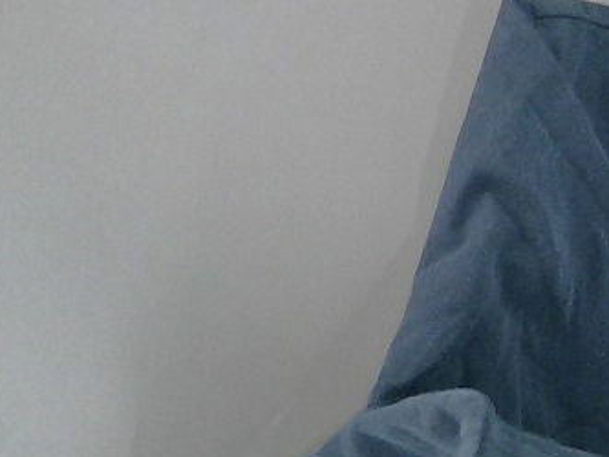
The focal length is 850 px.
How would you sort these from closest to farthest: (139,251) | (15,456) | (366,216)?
(15,456) < (139,251) < (366,216)

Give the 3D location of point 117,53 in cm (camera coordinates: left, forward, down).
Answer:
(7.2, 34.3, -6.8)

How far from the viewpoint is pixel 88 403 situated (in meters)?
0.305

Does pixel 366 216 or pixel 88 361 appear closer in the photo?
pixel 88 361

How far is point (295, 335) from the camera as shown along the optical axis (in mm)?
327

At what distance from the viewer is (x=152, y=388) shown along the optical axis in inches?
12.24

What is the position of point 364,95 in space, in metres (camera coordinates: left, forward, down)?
(-0.026, 0.362, -0.056)

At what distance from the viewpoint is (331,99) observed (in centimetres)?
35.8

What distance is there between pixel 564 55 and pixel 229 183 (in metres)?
0.159

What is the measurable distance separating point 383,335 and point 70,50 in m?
0.163

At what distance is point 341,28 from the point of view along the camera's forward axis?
368 millimetres

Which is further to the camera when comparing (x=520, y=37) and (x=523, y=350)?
(x=520, y=37)

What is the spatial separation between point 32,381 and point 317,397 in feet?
0.329

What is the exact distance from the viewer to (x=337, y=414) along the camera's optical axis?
1.059 feet

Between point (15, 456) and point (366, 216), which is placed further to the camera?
point (366, 216)

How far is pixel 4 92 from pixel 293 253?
0.122 m

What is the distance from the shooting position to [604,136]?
36.0cm

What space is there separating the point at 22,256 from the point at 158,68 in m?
0.090

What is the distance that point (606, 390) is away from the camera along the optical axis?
327mm

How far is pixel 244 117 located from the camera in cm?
34.7

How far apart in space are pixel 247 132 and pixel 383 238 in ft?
0.226

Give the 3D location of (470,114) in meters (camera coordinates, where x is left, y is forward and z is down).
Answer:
(-0.071, 0.360, -0.049)

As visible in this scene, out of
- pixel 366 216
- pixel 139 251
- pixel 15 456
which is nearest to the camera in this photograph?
pixel 15 456
